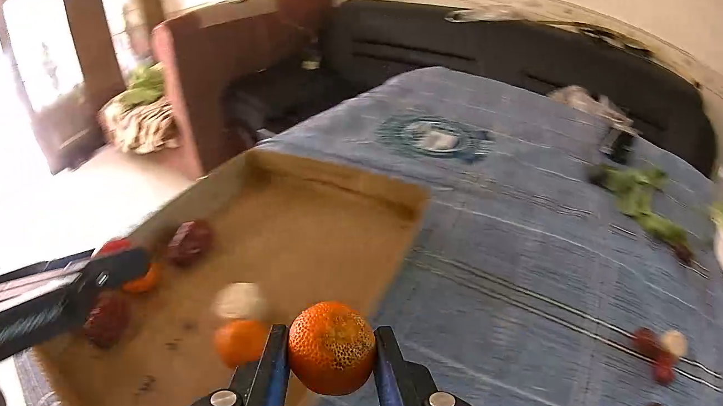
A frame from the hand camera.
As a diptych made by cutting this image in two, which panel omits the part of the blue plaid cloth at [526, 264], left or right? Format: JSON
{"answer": "left"}
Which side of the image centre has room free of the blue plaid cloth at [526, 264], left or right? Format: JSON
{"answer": "left"}
